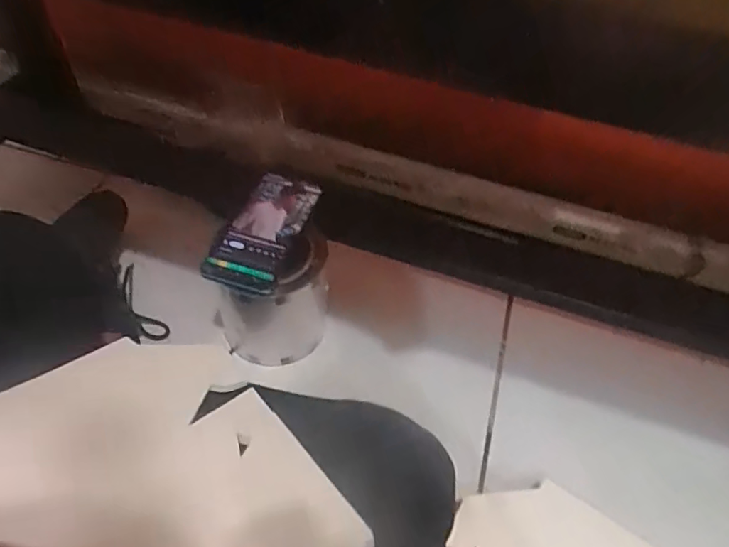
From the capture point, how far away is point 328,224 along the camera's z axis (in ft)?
1.842

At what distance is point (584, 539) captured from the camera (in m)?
0.471

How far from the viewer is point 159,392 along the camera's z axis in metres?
0.407

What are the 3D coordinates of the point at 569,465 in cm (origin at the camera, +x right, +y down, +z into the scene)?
(21.0, 19.7, 53.6)

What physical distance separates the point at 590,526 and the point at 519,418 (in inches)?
4.84

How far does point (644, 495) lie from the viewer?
51.4 cm

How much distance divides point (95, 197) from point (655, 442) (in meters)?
0.685

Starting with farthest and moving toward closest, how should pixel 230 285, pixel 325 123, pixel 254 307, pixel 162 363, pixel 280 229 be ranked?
pixel 325 123, pixel 254 307, pixel 280 229, pixel 230 285, pixel 162 363

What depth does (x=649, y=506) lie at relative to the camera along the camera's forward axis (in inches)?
20.02

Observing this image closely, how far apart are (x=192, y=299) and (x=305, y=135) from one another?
26.3 cm

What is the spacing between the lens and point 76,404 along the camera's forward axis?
0.409 m

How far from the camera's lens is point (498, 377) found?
1.989 ft

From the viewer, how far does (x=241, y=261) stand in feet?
1.679

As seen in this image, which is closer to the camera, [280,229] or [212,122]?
[280,229]

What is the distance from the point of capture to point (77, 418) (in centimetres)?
39.9

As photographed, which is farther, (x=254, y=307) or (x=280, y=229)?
(x=254, y=307)

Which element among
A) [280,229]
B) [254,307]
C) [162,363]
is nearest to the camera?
[162,363]

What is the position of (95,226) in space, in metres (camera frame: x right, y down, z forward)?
(-0.324, -0.057, 0.632)

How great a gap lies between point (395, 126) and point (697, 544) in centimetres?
56.6

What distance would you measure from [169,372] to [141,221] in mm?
360

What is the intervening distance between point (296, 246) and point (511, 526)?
32.6 cm

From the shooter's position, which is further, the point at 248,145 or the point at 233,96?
the point at 248,145

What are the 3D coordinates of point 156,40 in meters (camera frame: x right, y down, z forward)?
(-0.176, -0.198, 0.445)
